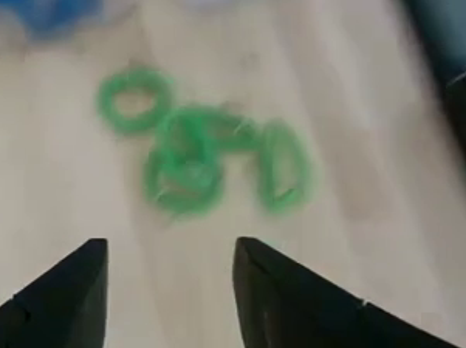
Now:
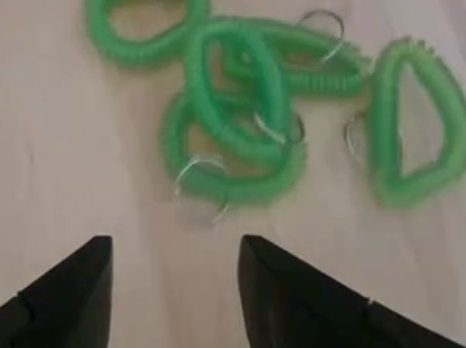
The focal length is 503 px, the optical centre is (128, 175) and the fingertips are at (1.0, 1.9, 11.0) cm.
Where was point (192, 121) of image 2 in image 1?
[162, 165]
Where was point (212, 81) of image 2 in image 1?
[173, 144]
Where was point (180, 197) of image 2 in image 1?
[155, 209]
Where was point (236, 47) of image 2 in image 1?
[186, 123]
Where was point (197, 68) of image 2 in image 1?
[164, 136]
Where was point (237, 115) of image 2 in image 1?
[187, 163]
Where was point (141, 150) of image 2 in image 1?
[132, 182]
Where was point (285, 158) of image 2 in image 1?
[214, 187]
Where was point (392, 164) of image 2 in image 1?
[271, 190]
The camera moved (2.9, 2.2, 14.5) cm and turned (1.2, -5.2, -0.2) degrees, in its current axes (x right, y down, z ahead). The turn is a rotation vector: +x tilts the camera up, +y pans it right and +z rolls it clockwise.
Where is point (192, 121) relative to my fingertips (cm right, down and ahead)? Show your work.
Match in image 1: (162, 165)
Lens distortion: small
Without the rotation = (162, 165) rotated by (-1.2, 5.2, 0.2) degrees = (208, 176)
Disparity in y = 176 − 121 = 55 px
Pixels from centre = 176 − 175 = 1 px
Depth = (focal length × move down − pixels from centre × move ahead) ÷ disparity = (503 × 2.2 − 1 × 14.5) ÷ 55 = (1106.6 − 14.5) ÷ 55 = 1092.1 ÷ 55 = 19.9 cm
Right of the camera = (x − centre x) × depth ÷ focal length = (192 − 128) × 19.9 ÷ 503 = 2.5 cm
Down from the camera = (y − centre y) × depth ÷ focal length = (121 − 175) × 19.9 ÷ 503 = -2.1 cm
From the fingertips = (right, down, depth) − fingertips = (2.5, -2.1, 19.9) − (1.0, 1.9, 11.0) = (1.5, -4.0, 8.9) cm
If I closed now, would that point be between the fingertips? no
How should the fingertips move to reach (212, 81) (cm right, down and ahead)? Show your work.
Match in image 1: (173, 144)
Lens distortion: small
Without the rotation = (173, 144) rotated by (-1.2, 5.2, 0.2) degrees = (220, 154)
Disparity in y = 154 − 81 = 73 px
Pixels from centre = 154 − 175 = -21 px
Depth = (focal length × move down − pixels from centre × move ahead) ÷ disparity = (503 × 2.2 − (-21) × 14.5) ÷ 73 = (1106.6 − (-304.5)) ÷ 73 = 1411.1 ÷ 73 = 19.3 cm
Right of the camera = (x − centre x) × depth ÷ focal length = (212 − 128) × 19.3 ÷ 503 = 3.2 cm
Down from the camera = (y − centre y) × depth ÷ focal length = (81 − 175) × 19.3 ÷ 503 = -3.6 cm
From the fingertips = (right, down, depth) − fingertips = (3.2, -3.6, 19.3) − (1.0, 1.9, 11.0) = (2.2, -5.5, 8.3) cm
If I closed now, would that point be between the fingertips? no
